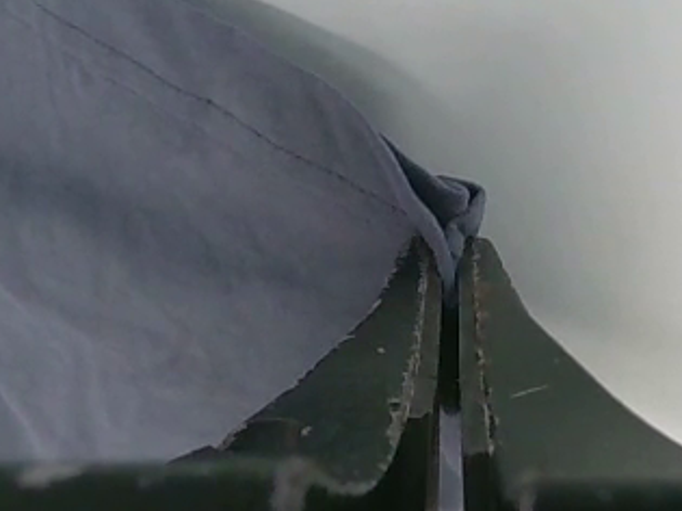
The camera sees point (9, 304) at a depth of 22.5 cm.
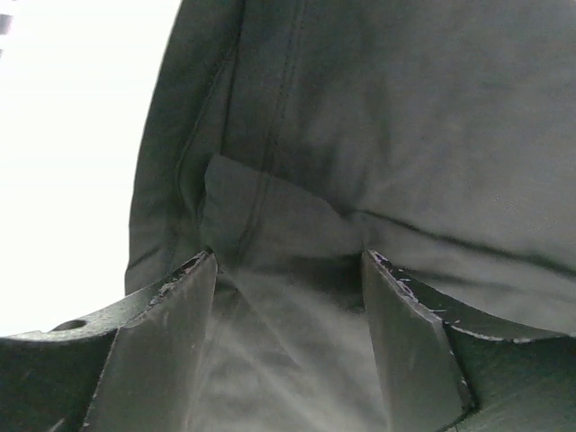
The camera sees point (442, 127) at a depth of 13.0 cm.
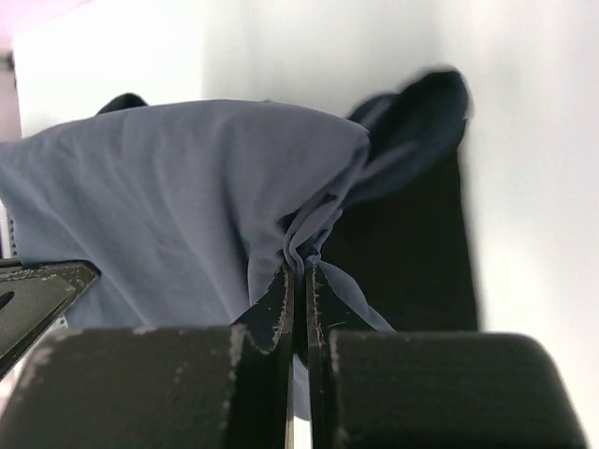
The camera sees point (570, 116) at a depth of 25.1 cm.
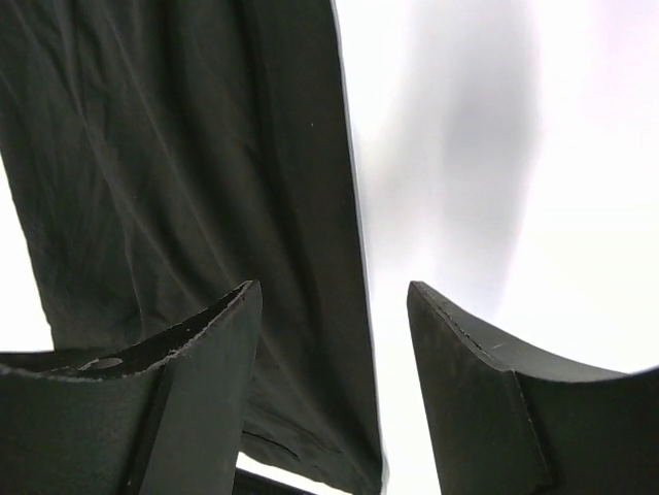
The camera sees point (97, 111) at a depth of 24.7 cm.
